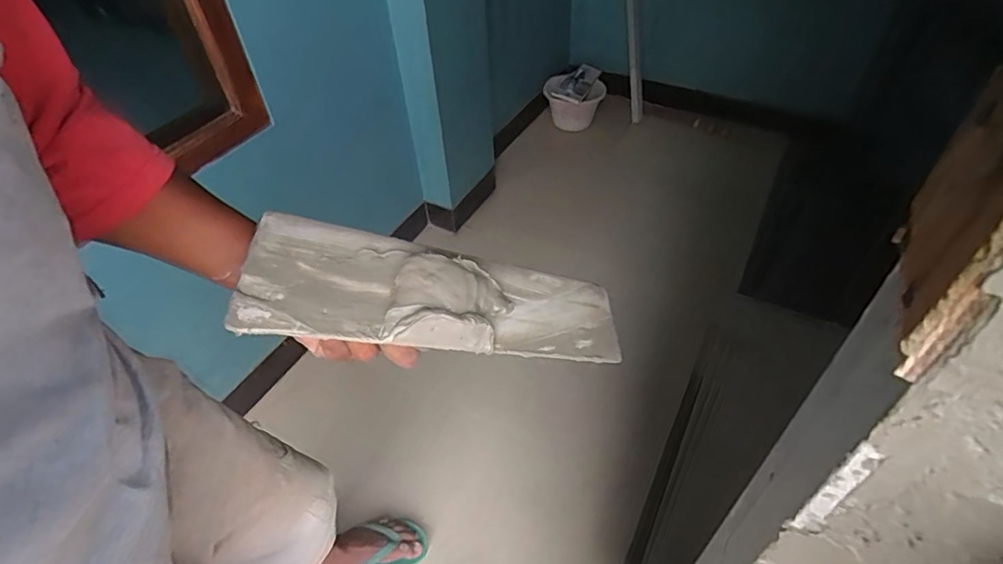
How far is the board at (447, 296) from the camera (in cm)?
41.8
